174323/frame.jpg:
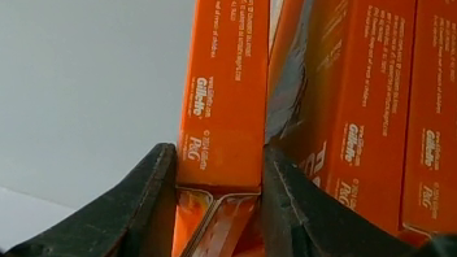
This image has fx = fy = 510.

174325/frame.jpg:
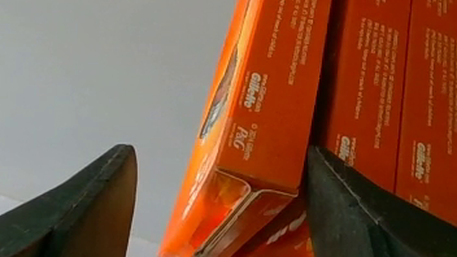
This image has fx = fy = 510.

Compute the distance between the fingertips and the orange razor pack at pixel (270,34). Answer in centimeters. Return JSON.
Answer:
{"answer_cm": 4.3}
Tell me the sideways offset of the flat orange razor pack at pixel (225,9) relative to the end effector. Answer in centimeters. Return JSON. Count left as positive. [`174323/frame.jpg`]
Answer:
{"left_cm": -0.4}
